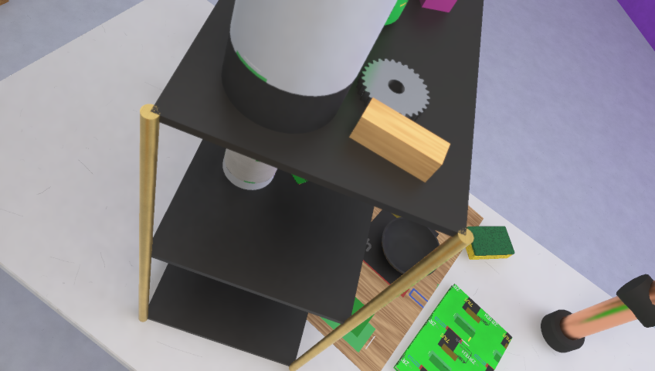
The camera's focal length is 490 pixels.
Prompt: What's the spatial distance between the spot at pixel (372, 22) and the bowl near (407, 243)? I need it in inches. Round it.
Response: About 26 in.

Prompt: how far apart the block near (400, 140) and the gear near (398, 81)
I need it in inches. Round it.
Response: About 3 in.

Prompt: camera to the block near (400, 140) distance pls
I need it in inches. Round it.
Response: About 13 in.

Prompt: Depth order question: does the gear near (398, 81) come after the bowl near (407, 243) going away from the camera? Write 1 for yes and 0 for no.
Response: 0

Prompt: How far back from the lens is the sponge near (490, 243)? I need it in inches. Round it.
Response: About 36 in.

